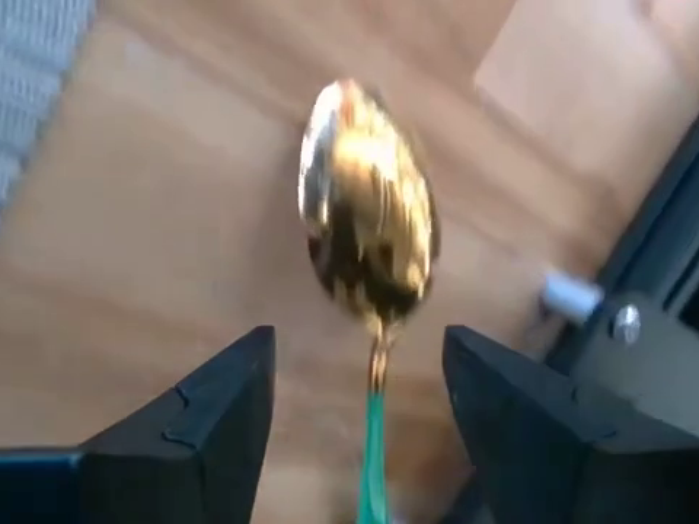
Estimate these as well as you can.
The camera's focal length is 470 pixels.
Q1. What's the as-the-crow-flies distance from the spot at pixel column 373, row 316 to the spot at pixel column 160, row 203?
A. 0.100 m B. 0.052 m
A1. B

Q2. depth from camera for the black frame rail @ column 677, row 277
A. 0.101 m B. 0.178 m
A2. B

Q3. Give me the range from the camera to the spot at pixel column 254, row 82.
A. 0.098 m B. 0.169 m C. 0.057 m D. 0.033 m
A3. A

